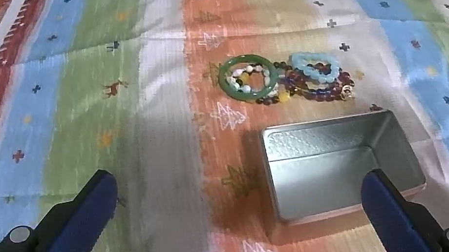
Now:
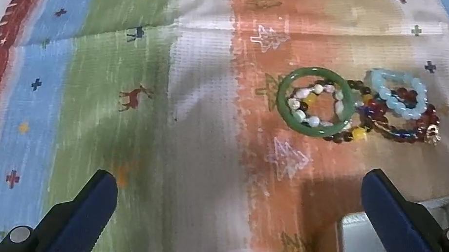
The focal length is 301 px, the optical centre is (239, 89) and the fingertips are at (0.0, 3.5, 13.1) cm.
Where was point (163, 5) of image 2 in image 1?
[132, 25]
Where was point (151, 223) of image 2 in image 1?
[129, 168]
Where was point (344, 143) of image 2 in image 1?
[273, 104]
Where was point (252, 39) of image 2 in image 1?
[199, 42]
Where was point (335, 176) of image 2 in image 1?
[268, 127]
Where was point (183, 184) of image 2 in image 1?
[152, 140]
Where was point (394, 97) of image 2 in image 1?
[310, 68]
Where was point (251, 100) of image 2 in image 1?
[199, 81]
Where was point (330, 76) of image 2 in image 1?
[259, 60]
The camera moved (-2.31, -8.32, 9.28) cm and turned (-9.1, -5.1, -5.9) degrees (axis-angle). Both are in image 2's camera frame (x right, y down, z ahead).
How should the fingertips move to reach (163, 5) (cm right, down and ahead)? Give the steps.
Same point in image 1: (132, 25)
Lens distortion: small
Without the rotation = (132, 25) rotated by (9.1, 5.1, 5.9) degrees = (166, -34)
Parallax in y = -34 - 5 = -39 px
Pixels from centre = -34 - 89 = -123 px
Depth = (focal length * move down - pixels from centre * move ahead) / parallax = (301 * (-8.32) - (-123) * 9.28) / (-39) = (-2504.32 - (-1141.44)) / (-39) = -1362.88 / (-39) = 34.9 cm
Right of the camera: about -9.2 cm
Down from the camera: about -10.4 cm
Offset = (right, down, depth) - fingertips = (-9.2, -10.4, 34.9) - (0.0, 3.5, 13.1) = (-9.2, -13.9, 21.8) cm
Between the fingers? no
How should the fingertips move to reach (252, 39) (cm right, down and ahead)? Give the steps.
Same point in image 1: (199, 42)
Lens distortion: small
Without the rotation = (199, 42) rotated by (9.1, 5.1, 5.9) degrees = (233, -11)
Parallax in y = -11 - 39 = -50 px
Pixels from centre = -11 - 89 = -100 px
Depth = (focal length * move down - pixels from centre * move ahead) / parallax = (301 * (-8.32) - (-100) * 9.28) / (-50) = (-2504.32 - (-928)) / (-50) = -1576.32 / (-50) = 31.5 cm
Right of the camera: about 1.4 cm
Down from the camera: about -5.4 cm
Offset = (right, down, depth) - fingertips = (1.4, -5.4, 31.5) - (0.0, 3.5, 13.1) = (1.4, -8.9, 18.4) cm
Between the fingers? no
